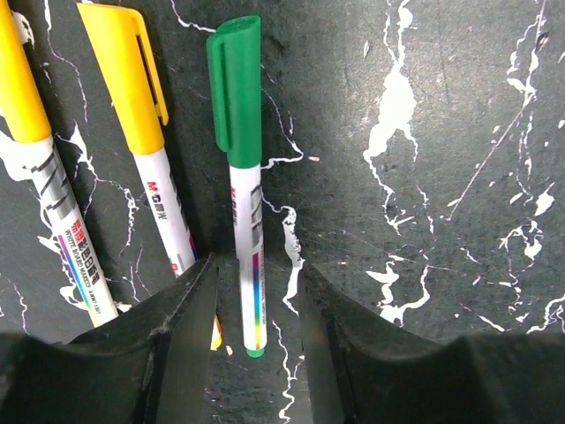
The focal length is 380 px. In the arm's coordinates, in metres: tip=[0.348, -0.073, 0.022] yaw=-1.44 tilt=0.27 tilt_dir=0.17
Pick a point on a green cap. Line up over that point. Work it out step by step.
Green cap: at (235, 40)
Spot straight below the gripper: (255, 263)
Gap right in the picture ~ -0.003 m
Gap up in the picture ~ 0.082 m
Picture right, in the arm's axes = (cos(yaw), sin(yaw)) = (cos(-1.44), sin(-1.44)) = (0.130, -0.991)
Picture up, in the arm's axes = (-sin(yaw), cos(yaw)) = (0.991, 0.130)
Move = gap right * picture right + gap up * picture up = -0.003 * (0.130, -0.991) + 0.082 * (0.991, 0.130) = (0.081, 0.014) m
New position = tip + move = (0.348, -0.073) + (0.081, 0.014) = (0.429, -0.059) m
Distance to move = sqrt(0.081**2 + 0.014**2) = 0.082 m
Lined up before moving (within 0.02 m)? 0.082 >= 0.02, so no
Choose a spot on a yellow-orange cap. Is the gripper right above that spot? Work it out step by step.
Yellow-orange cap: at (115, 26)
Spot straight below the gripper: (255, 263)
Gap right in the picture ~ -0.033 m
Gap up in the picture ~ 0.085 m
Picture right, in the arm's axes = (cos(yaw), sin(yaw)) = (cos(-1.44), sin(-1.44)) = (0.130, -0.991)
Picture up, in the arm's axes = (-sin(yaw), cos(yaw)) = (0.991, 0.130)
Move = gap right * picture right + gap up * picture up = -0.033 * (0.130, -0.991) + 0.085 * (0.991, 0.130) = (0.080, 0.044) m
New position = tip + move = (0.348, -0.073) + (0.080, 0.044) = (0.428, -0.029) m
Distance to move = sqrt(0.080**2 + 0.044**2) = 0.091 m
Lined up (within 0.02 m)? 0.091 >= 0.02, so no
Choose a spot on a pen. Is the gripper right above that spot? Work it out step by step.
Pen: at (16, 84)
Spot straight below the gripper: (255, 263)
Gap right in the picture ~ -0.065 m
Gap up in the picture ~ 0.070 m
Picture right, in the arm's axes = (cos(yaw), sin(yaw)) = (cos(-1.44), sin(-1.44)) = (0.130, -0.991)
Picture up, in the arm's axes = (-sin(yaw), cos(yaw)) = (0.991, 0.130)
Move = gap right * picture right + gap up * picture up = -0.065 * (0.130, -0.991) + 0.070 * (0.991, 0.130) = (0.061, 0.074) m
New position = tip + move = (0.348, -0.073) + (0.061, 0.074) = (0.409, 0.001) m
Distance to move = sqrt(0.061**2 + 0.074**2) = 0.096 m
Lined up (within 0.02 m)? 0.096 >= 0.02, so no
